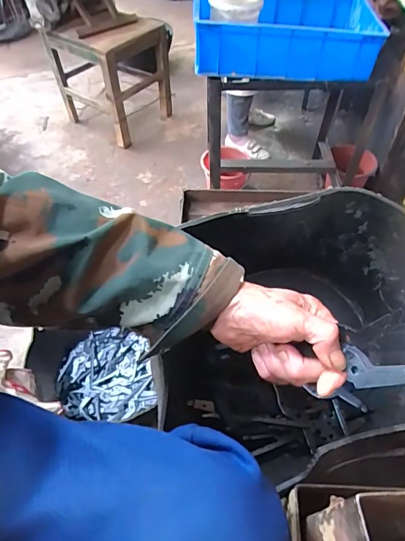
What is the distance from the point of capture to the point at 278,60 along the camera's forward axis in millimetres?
1059

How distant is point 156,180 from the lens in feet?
6.11

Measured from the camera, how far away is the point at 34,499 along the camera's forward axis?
0.771 ft

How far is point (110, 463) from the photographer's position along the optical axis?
246 mm

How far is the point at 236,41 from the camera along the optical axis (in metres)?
1.00

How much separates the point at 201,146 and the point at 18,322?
72.51 inches

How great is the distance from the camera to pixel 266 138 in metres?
2.04

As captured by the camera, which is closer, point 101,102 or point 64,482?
point 64,482

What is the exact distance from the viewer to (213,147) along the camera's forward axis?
133.5 centimetres

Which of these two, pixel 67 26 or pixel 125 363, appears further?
pixel 67 26

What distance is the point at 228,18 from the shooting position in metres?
1.04

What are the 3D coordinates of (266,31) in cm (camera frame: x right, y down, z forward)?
(16.3, -61.1, 98.0)

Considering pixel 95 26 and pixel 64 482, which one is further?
pixel 95 26

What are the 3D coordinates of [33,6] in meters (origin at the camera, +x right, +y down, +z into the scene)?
(-0.792, -1.242, 1.868)

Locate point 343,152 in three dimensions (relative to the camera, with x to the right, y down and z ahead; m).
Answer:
(0.638, -0.533, 1.734)

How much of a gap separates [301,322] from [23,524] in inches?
8.47

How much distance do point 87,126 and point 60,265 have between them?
2.17 m

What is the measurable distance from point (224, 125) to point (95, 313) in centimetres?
186.7

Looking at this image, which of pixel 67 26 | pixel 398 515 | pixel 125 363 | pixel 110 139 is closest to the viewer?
pixel 398 515

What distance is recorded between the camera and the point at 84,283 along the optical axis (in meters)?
0.34

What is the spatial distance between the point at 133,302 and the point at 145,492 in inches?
6.20

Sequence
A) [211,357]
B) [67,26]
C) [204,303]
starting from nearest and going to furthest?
1. [204,303]
2. [211,357]
3. [67,26]

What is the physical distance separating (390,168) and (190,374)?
1353mm
